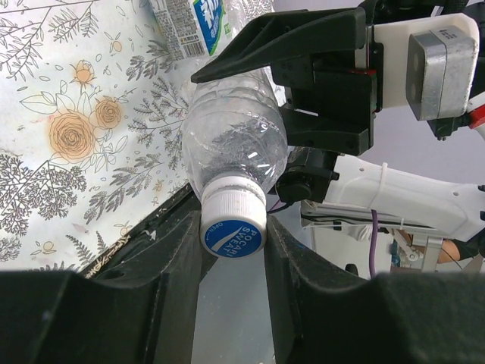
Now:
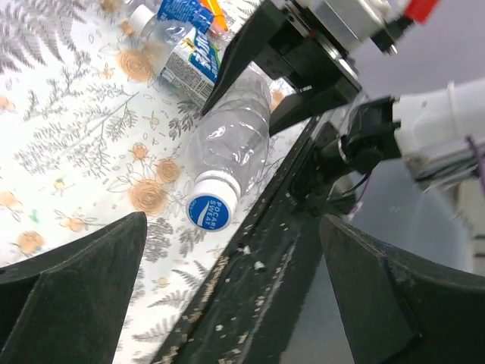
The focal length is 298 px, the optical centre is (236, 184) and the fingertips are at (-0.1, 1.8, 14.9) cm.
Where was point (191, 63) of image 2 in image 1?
[194, 8]
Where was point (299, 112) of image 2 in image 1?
[299, 136]
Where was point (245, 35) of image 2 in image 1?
[304, 30]
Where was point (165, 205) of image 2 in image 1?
[89, 153]
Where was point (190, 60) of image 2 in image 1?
[195, 4]
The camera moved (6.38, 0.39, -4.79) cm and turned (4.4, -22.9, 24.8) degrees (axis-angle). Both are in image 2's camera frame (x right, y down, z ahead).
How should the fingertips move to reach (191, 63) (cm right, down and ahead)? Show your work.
Same point in image 1: (194, 8)
Lens distortion: small
Corrected for the turn = (194, 8) rotated by (-4.4, 22.9, -24.8) degrees = (248, 47)
Shift in x = 248 - 191 = 57 px
Pixels from centre = 248 - 236 = 12 px
Depth = (focal length · move right - pixels from centre · move ahead) / shift = (298 · 6.38 - 12 · (-4.79)) / 57 = (1901.24 - (-57.48)) / 57 = 1958.72 / 57 = 34.4 cm
Right of the camera ≈ -5.3 cm
Down from the camera ≈ -14.1 cm
From the fingertips = (right, down, depth) - fingertips = (-5.3, -14.1, 34.4) - (-0.1, 1.8, 14.9) = (-5.2, -15.9, 19.5) cm
Would the fingertips close on that exact spot? no
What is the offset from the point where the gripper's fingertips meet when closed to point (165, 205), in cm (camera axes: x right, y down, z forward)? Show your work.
Same point in image 1: (89, 153)
Lens distortion: small
Corrected for the turn = (89, 153) rotated by (-4.4, 22.9, -24.8) degrees = (220, 211)
Shift in x = 220 - 165 = 55 px
Pixels from centre = 220 - 236 = -16 px
Depth = (focal length · move right - pixels from centre · move ahead) / shift = (298 · 6.38 - (-16) · (-4.79)) / 55 = (1901.24 - 76.64) / 55 = 1824.6 / 55 = 33.2 cm
Right of the camera = (x - centre x) · depth / focal length = (165 - 236) · 33.2 / 298 = -7.9 cm
Down from the camera = (y - centre y) · depth / focal length = (205 - 184) · 33.2 / 298 = 2.3 cm
From the fingertips = (right, down, depth) - fingertips = (-7.9, 2.3, 33.2) - (-0.1, 1.8, 14.9) = (-7.8, 0.5, 18.3) cm
Would the fingertips close on that exact spot? no
